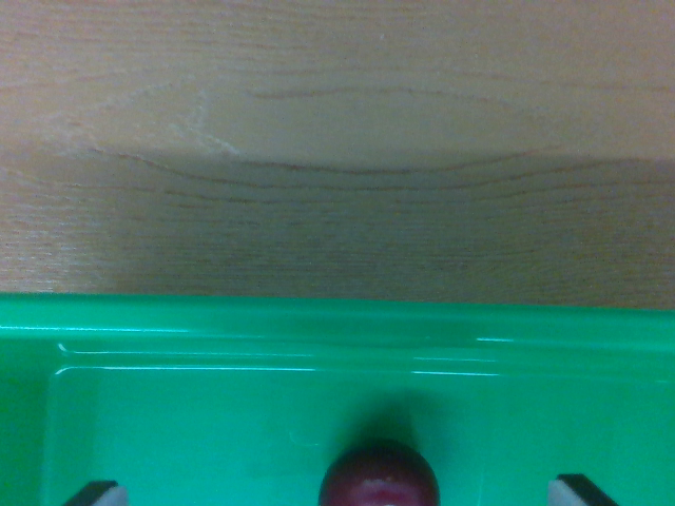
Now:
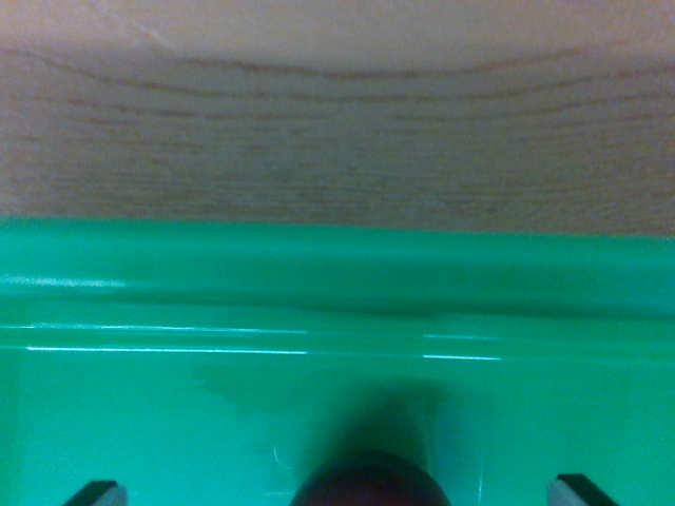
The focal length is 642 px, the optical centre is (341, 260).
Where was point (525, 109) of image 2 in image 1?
[487, 195]
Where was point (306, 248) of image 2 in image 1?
[350, 314]
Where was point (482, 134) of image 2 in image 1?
[457, 213]
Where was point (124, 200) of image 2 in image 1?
[203, 262]
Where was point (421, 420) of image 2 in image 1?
[415, 417]
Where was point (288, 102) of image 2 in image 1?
[319, 191]
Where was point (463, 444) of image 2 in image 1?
[445, 435]
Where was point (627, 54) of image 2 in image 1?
[559, 156]
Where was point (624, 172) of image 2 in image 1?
[558, 240]
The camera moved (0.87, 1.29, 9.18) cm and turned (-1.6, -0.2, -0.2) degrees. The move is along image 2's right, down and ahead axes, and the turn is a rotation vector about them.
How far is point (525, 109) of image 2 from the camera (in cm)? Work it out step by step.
Match in image 1: (487, 195)
Lens distortion: small
With the camera's turn undone = (487, 195) rotated by (1.6, 0.2, 0.2) degrees = (490, 177)
Shift in y = 177 - 109 = 68 px
Pixels from centre = 177 - 260 = -83 px
Depth = (focal length * move down - pixels from centre * move ahead) / shift = (642 * 1.29 - (-83) * 9.18) / 68 = (828.18 - (-761.94)) / 68 = 1590.12 / 68 = 23.4 cm
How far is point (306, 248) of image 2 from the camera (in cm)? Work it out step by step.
Match in image 1: (350, 314)
Lens distortion: small
With the camera's turn undone = (350, 314) rotated by (1.6, 0.2, 0.2) degrees = (352, 296)
Shift in y = 296 - 248 = 48 px
Pixels from centre = 296 - 260 = 36 px
Depth = (focal length * move down - pixels from centre * move ahead) / shift = (642 * 1.29 - 36 * 9.18) / 48 = (828.18 - 330.48) / 48 = 497.7 / 48 = 10.4 cm
